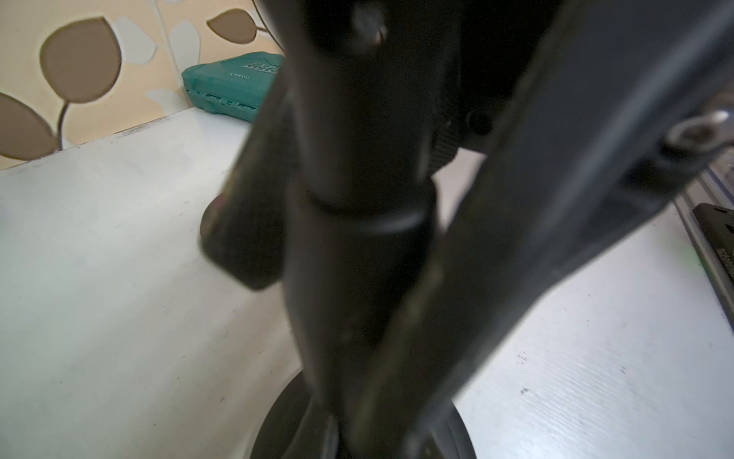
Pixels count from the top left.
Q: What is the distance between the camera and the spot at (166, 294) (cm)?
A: The camera is 19.7 centimetres from the spot at (166, 294).
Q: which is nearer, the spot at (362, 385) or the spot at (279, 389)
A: Going with the spot at (362, 385).
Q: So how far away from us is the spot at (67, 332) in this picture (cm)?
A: Looks like 17.4 centimetres.
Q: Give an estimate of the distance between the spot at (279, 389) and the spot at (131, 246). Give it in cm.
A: I'd say 19.2 centimetres.
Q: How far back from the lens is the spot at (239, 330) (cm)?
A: Somewhere near 17.9 centimetres.
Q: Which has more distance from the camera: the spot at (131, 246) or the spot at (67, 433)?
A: Probably the spot at (131, 246).
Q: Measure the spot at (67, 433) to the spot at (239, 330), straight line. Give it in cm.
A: Best guess: 9.1 centimetres.
